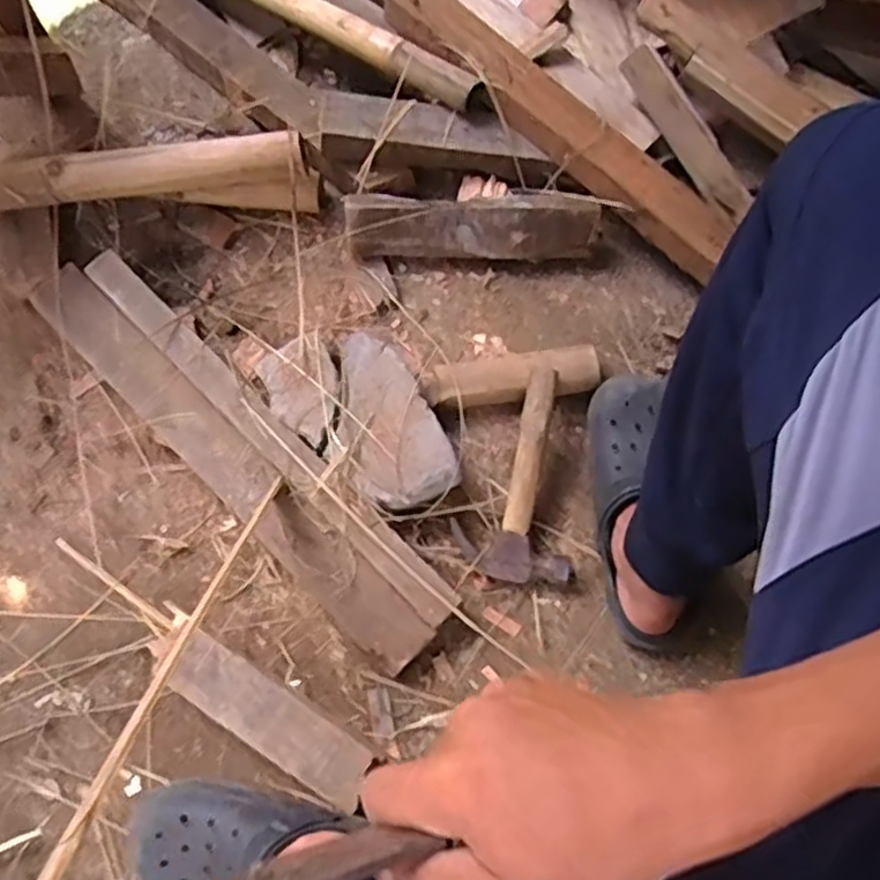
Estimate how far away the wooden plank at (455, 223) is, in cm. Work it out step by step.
Opposite edges: (346, 226), (599, 226)
True span parallel to the image plane ≈ 27.7 cm
Span in the image = 599 - 346 = 253 px
Focal length ≈ 800 px
Distance = focal length · true span / span in the image = 800 · 27.7 / 253 = 87.6 cm
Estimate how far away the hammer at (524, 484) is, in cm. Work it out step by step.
Opposite edges: (538, 368), (557, 587)
True span parallel to the image plane ≈ 22.3 cm
Span in the image = √((557 - 538)² + (587 - 368)²) = 220 px
Distance = focal length · true span / span in the image = 800 · 22.3 / 220 = 81.1 cm
